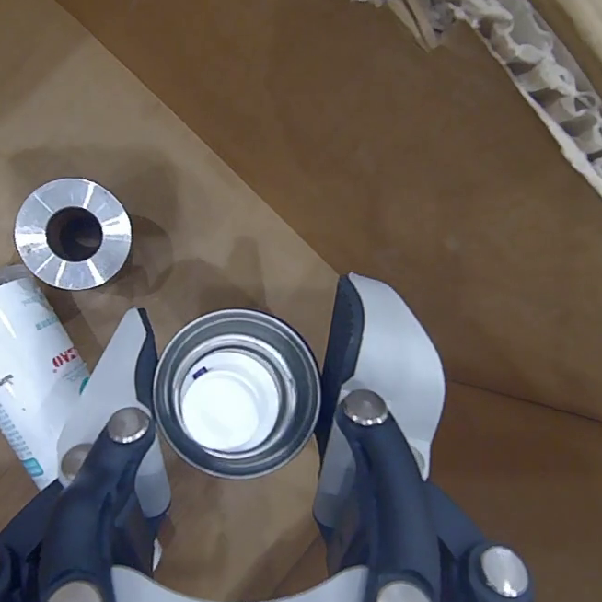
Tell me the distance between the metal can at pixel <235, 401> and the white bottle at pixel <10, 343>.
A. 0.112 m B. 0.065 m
A. 0.112 m
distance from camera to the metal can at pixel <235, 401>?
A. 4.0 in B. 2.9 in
A. 4.0 in
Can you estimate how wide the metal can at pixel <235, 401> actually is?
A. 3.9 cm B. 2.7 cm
A. 3.9 cm
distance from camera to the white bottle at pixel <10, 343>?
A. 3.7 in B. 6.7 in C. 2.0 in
B. 6.7 in
